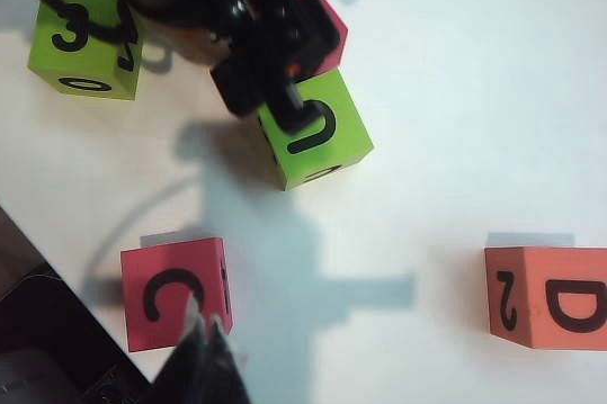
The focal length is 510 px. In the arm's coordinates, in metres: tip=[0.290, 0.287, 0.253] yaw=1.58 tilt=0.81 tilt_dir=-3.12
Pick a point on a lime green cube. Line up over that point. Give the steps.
Lime green cube: at (335, 142)
Spot straight below the gripper: (246, 291)
Offset right in the image ≈ 0.048 m
Offset up in the image ≈ 0.082 m
Image right, in the arm's axes = (cos(yaw), sin(yaw)) = (cos(1.58), sin(1.58)) = (-0.009, 1.000)
Image up, in the arm's axes = (-sin(yaw), cos(yaw)) = (-1.000, -0.009)
Move = offset right × image right + offset up × image up = 0.048 × (-0.009, 1.000) + 0.082 × (-1.000, -0.009) = (-0.082, 0.047) m
Target = tip + move = (0.290, 0.287) + (-0.082, 0.047) = (0.208, 0.334) m
Length of the move = √((-0.082)² + 0.047²) = 0.095 m
Already lined up (within 0.02 m)? 0.095 ≥ 0.02, so no
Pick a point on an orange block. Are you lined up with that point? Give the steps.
Orange block: at (545, 292)
Spot straight below the gripper: (246, 291)
Offset right in the image ≈ 0.153 m
Offset up in the image ≈ 0.006 m
Image right, in the arm's axes = (cos(yaw), sin(yaw)) = (cos(1.58), sin(1.58)) = (-0.009, 1.000)
Image up, in the arm's axes = (-sin(yaw), cos(yaw)) = (-1.000, -0.009)
Move = offset right × image right + offset up × image up = 0.153 × (-0.009, 1.000) + 0.006 × (-1.000, -0.009) = (-0.007, 0.153) m
Target = tip + move = (0.290, 0.287) + (-0.007, 0.153) = (0.283, 0.440) m
Length of the move = √((-0.007)² + 0.153²) = 0.153 m
Lined up (within 0.02 m)? 0.153 ≥ 0.02, so no
